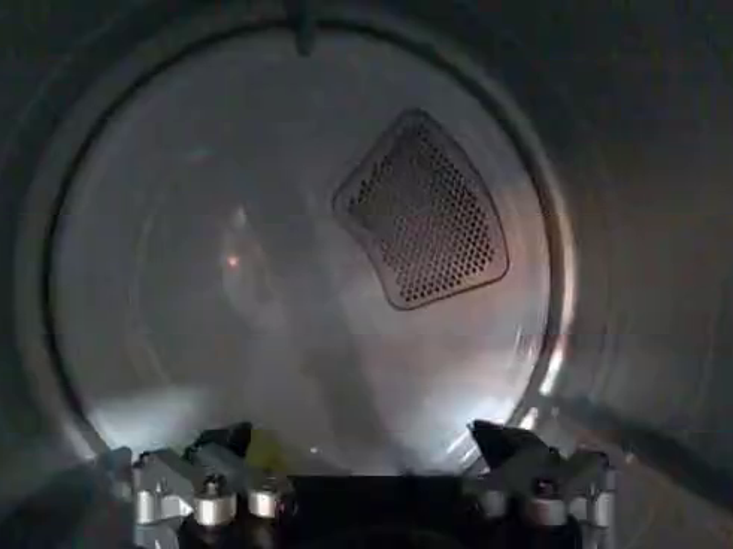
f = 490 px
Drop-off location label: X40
Input: What's the z-distance of the surface at (50, 379) from the camera?
Output: 55.0 cm
Input: How far away from the viewer does the surface at (226, 336) sit?
Output: 62.4 cm
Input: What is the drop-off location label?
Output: The drop-off location label is X40.
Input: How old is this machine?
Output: Can't tell from the photo.
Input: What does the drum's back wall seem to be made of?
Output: It seems to be made of metal.
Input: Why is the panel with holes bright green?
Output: It isn't green; it's grey.
